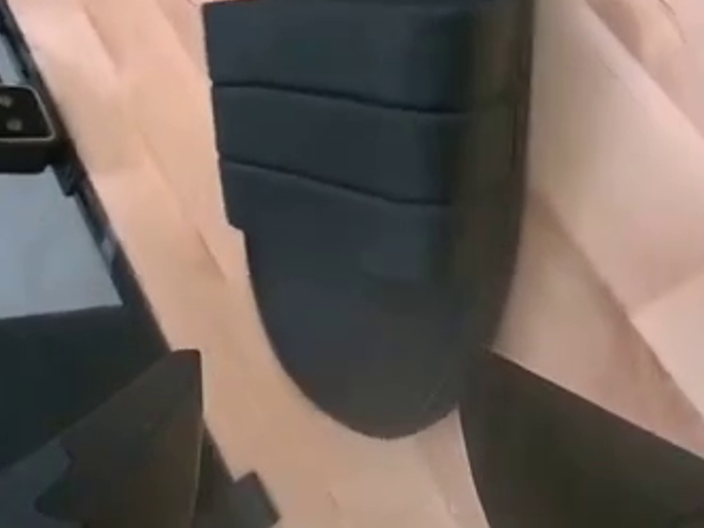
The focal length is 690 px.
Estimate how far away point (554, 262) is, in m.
0.220
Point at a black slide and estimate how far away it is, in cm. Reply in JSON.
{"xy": [373, 56], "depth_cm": 18.0}
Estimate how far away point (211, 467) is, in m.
0.341
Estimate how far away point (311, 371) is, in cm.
24.9
